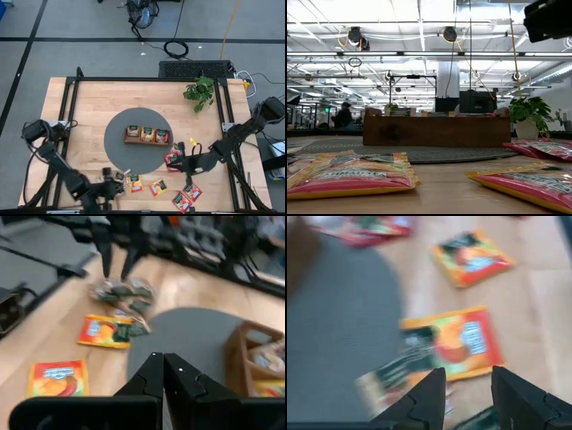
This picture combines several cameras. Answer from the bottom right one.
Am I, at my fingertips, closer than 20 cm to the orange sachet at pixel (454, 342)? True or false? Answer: True
